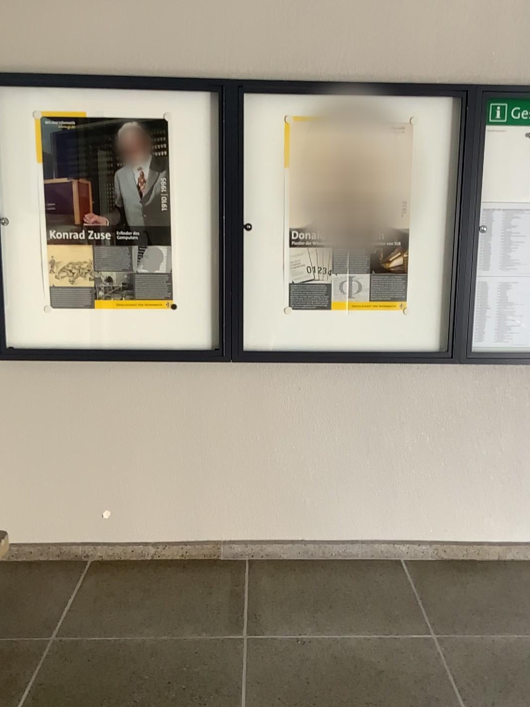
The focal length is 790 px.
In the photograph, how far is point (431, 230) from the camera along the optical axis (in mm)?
3255

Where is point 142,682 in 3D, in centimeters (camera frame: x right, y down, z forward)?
(-39, 105, 253)

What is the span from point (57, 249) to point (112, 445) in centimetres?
85

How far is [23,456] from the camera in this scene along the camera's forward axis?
339 centimetres

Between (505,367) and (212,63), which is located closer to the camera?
(212,63)

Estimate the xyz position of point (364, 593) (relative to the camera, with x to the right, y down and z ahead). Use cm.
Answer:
(40, 95, 312)

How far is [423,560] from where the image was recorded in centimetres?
342

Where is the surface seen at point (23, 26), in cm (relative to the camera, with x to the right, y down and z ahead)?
(-93, -126, 311)

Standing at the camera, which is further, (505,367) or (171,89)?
(505,367)

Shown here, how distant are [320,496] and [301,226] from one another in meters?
1.17

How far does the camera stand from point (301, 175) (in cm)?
320

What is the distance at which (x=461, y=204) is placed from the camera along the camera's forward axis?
3233mm

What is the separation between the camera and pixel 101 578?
3.26 metres

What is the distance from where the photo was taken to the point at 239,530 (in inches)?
136

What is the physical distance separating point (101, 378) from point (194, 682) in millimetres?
1332

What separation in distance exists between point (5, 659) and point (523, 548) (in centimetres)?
218

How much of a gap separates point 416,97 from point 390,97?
104mm

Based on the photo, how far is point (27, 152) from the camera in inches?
125

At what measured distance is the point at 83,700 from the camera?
243cm

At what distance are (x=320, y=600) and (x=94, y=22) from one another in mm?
2406

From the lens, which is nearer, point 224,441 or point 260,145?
point 260,145
